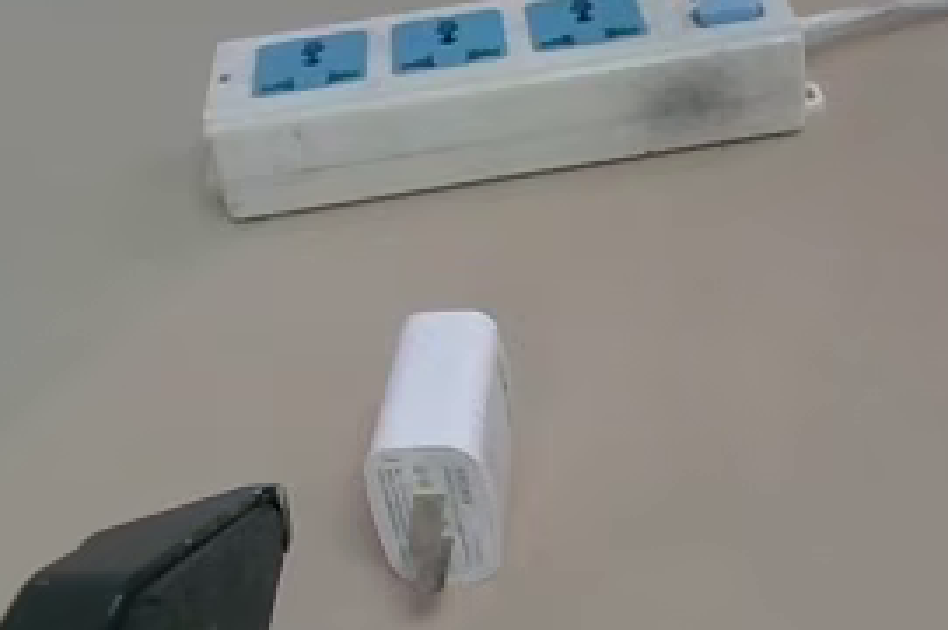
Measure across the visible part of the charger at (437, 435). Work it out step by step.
Physical size ≈ 6.0 cm
Edges: (437, 313), (437, 589)
Size in the image = 589 − 313 = 276 px
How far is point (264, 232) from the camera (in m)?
0.391
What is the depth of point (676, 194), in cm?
38.9
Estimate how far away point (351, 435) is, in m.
0.323
